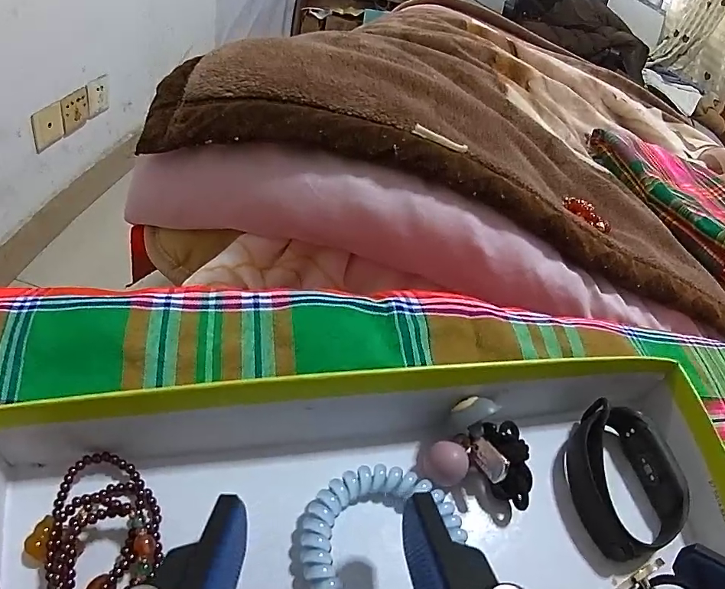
What is the depth value of the point at (580, 498)? Use cm. Roughly 14.9 cm.
What's the z-distance of the point at (212, 483) from the camera? Use cm. Roughly 13.3 cm.
Depth of the point at (236, 108) from the viewer? Use cm. Roughly 30.7 cm.
What is the true 3D distance from the point at (409, 252) to the point at (519, 18)? Use cm. Roughly 198.2 cm.
the camera and the point at (409, 252) more than 13 cm apart? Yes.
What's the distance from my viewpoint to the point at (378, 72)? Use cm. Roughly 36.7 cm.
Depth check: is the point at (373, 266) in front of the point at (519, 18) from the camera's point of view? Yes.
